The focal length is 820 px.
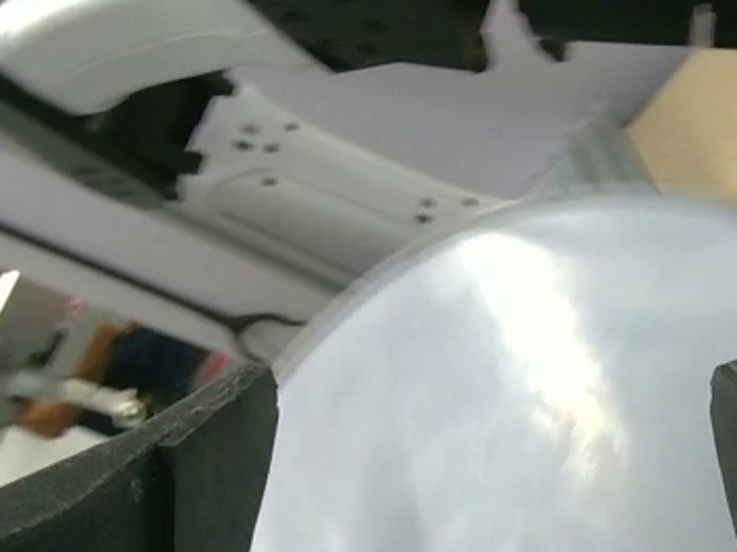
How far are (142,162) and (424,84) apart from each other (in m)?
0.371

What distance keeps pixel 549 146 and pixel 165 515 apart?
0.735 metres

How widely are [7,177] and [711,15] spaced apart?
0.875 meters

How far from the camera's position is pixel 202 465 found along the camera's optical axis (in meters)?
0.117

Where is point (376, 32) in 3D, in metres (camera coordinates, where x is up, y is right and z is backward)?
(0.072, 0.003, -0.246)

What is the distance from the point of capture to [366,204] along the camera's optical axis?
0.466m

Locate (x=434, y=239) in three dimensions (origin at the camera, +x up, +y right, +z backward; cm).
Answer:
(2.1, 3.9, -47.3)

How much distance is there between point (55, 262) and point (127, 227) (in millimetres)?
120

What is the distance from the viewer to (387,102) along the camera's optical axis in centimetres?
75.9

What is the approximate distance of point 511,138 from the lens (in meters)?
0.786

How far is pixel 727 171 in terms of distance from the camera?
579mm

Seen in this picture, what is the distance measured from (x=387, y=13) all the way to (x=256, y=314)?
0.920 metres

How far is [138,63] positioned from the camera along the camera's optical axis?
0.349 meters

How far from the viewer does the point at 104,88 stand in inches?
14.99

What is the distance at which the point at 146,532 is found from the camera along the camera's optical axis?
0.326ft

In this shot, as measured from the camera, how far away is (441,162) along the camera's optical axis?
0.805 meters

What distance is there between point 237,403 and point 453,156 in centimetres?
69.2

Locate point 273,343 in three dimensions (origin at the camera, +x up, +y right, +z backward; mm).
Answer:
(-95, -130, -1174)
